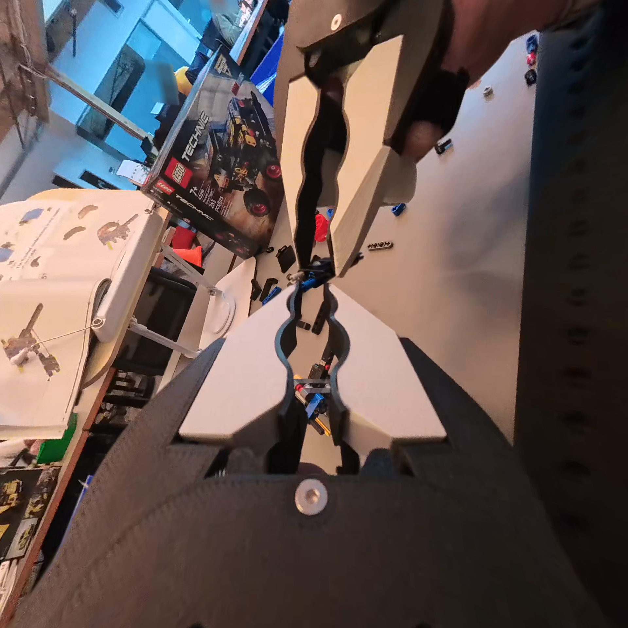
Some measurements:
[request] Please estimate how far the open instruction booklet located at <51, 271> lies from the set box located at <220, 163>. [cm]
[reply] Approx. 27.6 cm
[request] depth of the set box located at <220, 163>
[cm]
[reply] Approx. 41.1 cm
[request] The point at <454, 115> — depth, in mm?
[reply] Approx. 124 mm
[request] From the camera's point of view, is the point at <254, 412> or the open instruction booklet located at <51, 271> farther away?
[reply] The open instruction booklet located at <51, 271>
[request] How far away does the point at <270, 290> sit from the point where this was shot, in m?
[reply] Approx. 0.414 m
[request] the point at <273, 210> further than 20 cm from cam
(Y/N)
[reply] Y
